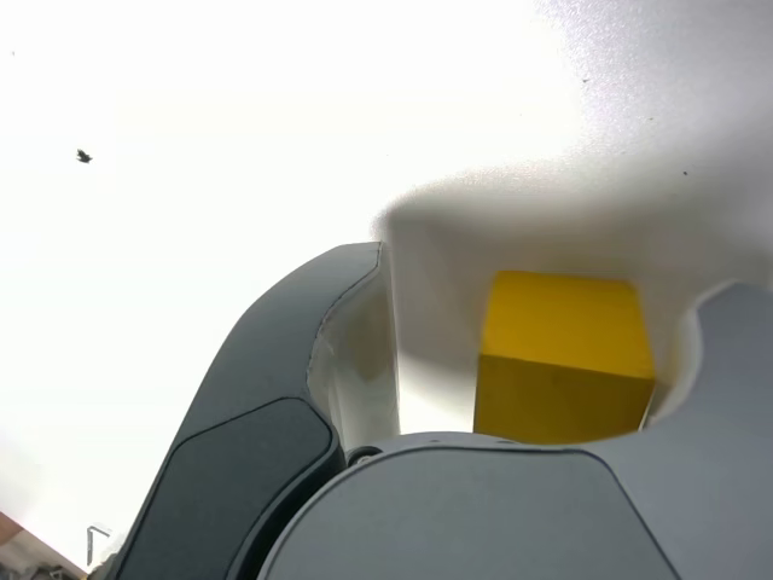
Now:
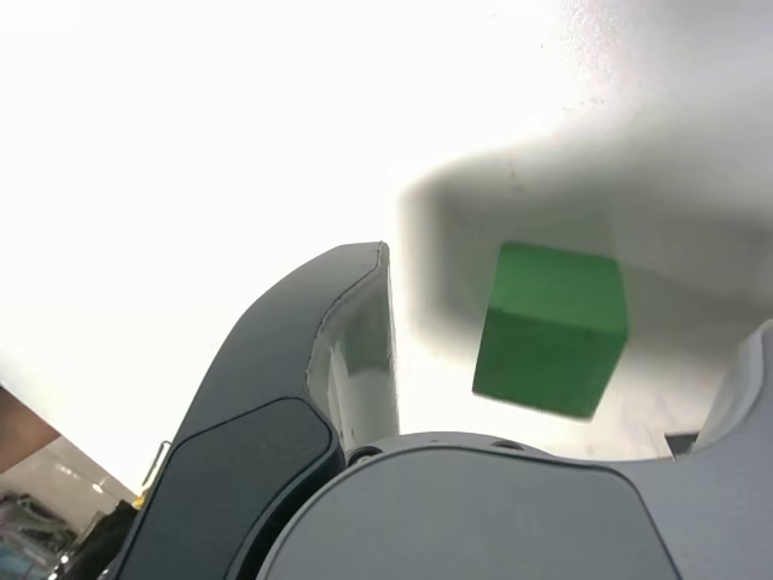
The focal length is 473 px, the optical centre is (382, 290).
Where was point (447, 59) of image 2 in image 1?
[146, 269]
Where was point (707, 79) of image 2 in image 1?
hidden
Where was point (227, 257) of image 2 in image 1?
[77, 388]
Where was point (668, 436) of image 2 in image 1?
hidden
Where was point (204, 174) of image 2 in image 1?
[41, 334]
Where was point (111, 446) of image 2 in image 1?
[55, 532]
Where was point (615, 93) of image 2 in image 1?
[248, 289]
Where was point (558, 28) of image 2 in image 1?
[196, 252]
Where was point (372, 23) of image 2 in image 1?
[96, 248]
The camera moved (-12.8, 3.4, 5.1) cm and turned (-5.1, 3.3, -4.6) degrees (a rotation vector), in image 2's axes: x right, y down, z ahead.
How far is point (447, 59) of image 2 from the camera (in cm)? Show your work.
Same point in image 1: (146, 269)
Lens distortion: small
Corrected for the turn = (146, 269) rotated by (5.1, -3.3, 4.6) degrees = (113, 204)
Shift in x = 113 − 447 = -334 px
Pixels from centre = 113 − 382 = -269 px
Depth = (focal length × move right − pixels from centre × move ahead) ÷ shift = (473 × (-12.8) − (-269) × 5.1) ÷ (-334) = (-6054.4 − (-1371.9)) ÷ (-334) = -4682.5 ÷ (-334) = 14.0 cm
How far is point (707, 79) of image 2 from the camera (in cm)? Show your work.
Same point in image 1: hidden, so can't triangulate
Depth by eye ≈ 12.3 cm
